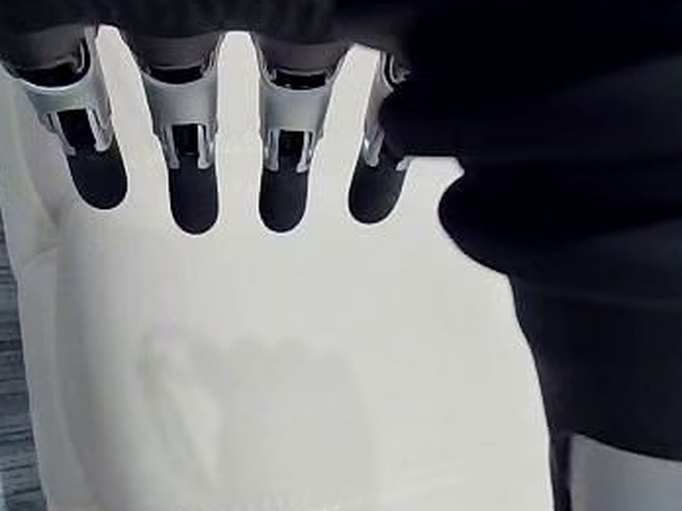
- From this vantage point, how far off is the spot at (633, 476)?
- 3 inches.
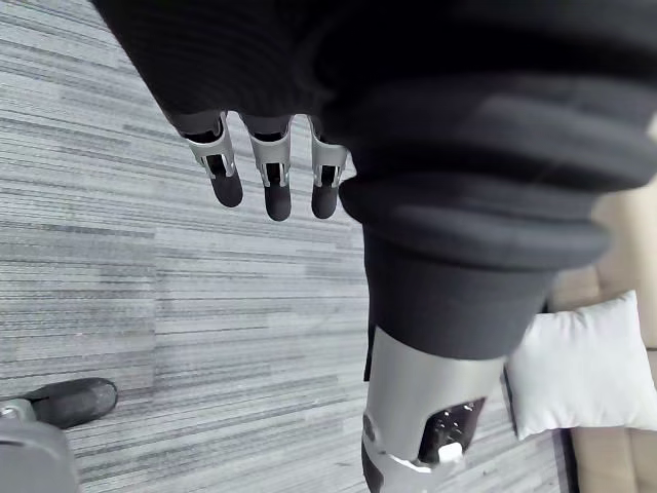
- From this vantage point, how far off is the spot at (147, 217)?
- 22 inches.
